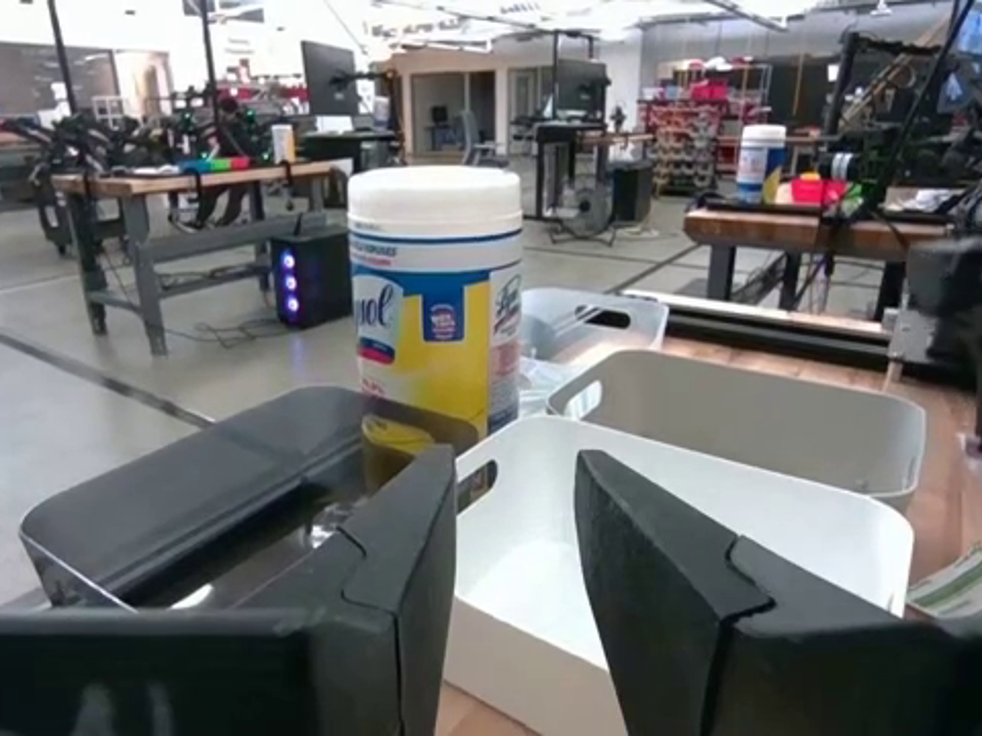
Relative to the gripper, how far over to the left or right is the green strip at x=980, y=571? Give it in centimeters.
Answer:
Right 27.9 cm.
Quick one: depth of the green strip at x=980, y=571? Give it in centimeters.
Answer:
36.9 cm.
I'd like to know the vertical offset, gripper frame, from my fingers' line to the green strip at x=980, y=571. Give it in centimeters.
Answer:
Down 17.4 cm.
